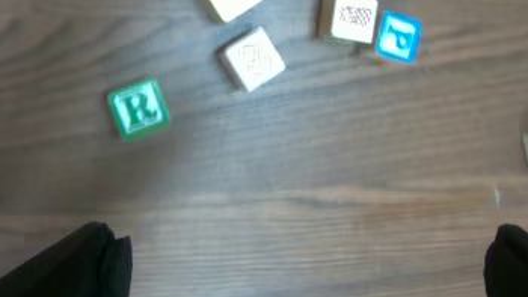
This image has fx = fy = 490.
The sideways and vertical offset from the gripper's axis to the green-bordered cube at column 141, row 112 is 90 millimetres left and 76 millimetres down.
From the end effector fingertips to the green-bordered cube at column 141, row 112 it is 218 millimetres.
